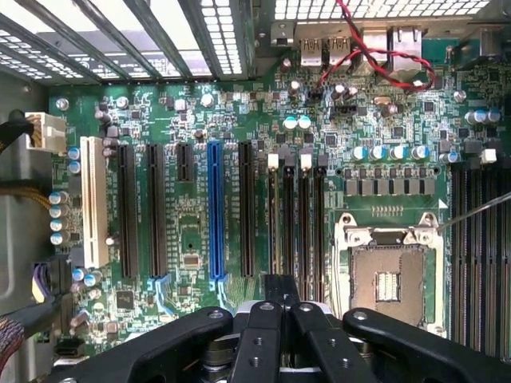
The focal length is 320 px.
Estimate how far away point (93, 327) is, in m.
0.221
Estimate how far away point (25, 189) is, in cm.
19.9
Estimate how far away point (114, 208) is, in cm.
21.7
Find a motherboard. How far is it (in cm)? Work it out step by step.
Position in the image: (203, 187)
Endpoints: (53, 207), (451, 187)
Apparent size = √((451 − 53)² + (207 − 187)²) = 399 px
Physical size ≈ 27.0 cm
Distance from the camera = focal length × physical size / apparent size = 320 × 27.0 / 399 = 21.7 cm
